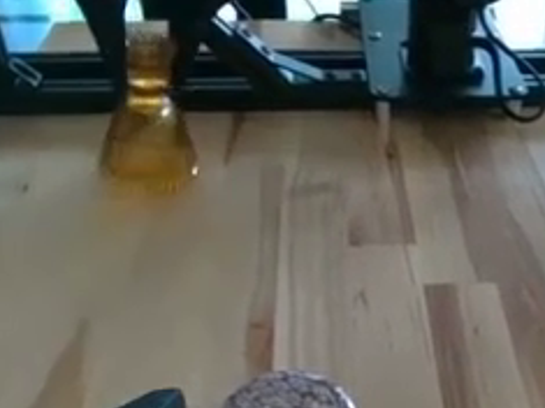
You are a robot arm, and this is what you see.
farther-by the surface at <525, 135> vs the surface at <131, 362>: 16.7 centimeters
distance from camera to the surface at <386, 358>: 40.0 centimeters
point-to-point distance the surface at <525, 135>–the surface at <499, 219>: 11.6 centimeters
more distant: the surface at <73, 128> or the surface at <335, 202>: The surface at <73, 128>
